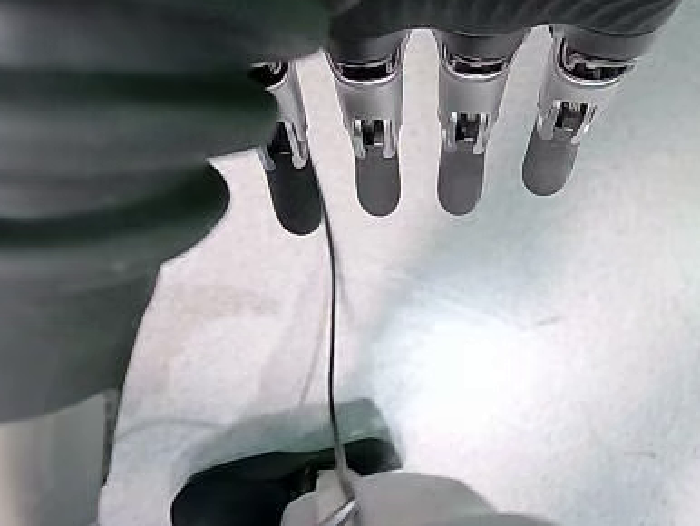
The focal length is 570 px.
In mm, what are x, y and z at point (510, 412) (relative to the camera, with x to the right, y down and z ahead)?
(162, 151, 552)

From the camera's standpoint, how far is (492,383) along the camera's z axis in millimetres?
558

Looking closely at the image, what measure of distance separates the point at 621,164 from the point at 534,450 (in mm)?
328

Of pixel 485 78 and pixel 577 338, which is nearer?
pixel 485 78

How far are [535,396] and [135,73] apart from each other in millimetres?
569

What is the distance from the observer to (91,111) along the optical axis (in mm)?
48

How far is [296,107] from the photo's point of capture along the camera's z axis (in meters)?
0.12

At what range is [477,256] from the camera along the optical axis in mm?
587

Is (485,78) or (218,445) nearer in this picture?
(485,78)

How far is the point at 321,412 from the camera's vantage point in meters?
0.54

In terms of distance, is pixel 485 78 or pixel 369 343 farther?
pixel 369 343

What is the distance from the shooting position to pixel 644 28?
0.298ft

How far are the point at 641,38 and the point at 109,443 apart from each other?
104mm

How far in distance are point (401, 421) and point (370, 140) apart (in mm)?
437

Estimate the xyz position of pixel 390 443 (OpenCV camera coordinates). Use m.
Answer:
(0.039, 0.175, 0.537)

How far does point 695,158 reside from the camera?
0.63m

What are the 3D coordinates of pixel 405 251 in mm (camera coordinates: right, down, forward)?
(56, -12, 581)

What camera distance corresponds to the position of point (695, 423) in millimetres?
567

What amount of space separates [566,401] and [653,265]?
0.18 metres

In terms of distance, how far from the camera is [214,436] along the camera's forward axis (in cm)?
52.6

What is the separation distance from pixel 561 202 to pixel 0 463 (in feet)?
2.00
